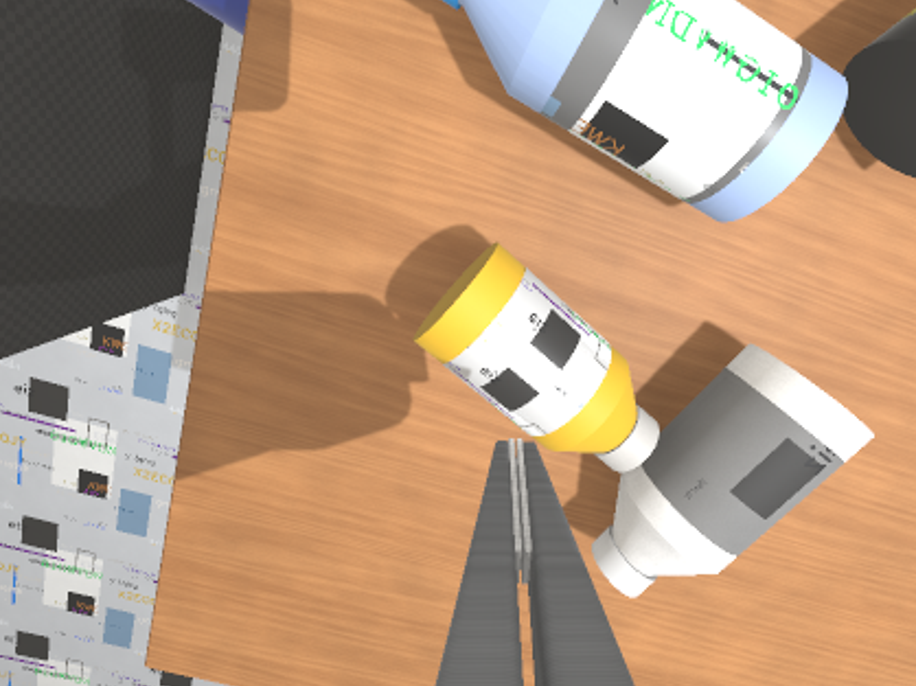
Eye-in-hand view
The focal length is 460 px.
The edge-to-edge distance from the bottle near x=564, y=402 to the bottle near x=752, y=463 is 1 cm.
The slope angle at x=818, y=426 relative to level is 16 degrees.
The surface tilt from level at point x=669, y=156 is 54 degrees.
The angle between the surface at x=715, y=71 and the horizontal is 1 degree.
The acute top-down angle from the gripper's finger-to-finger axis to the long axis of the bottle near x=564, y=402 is 41 degrees.
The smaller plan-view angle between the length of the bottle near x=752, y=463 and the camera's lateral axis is 53 degrees.
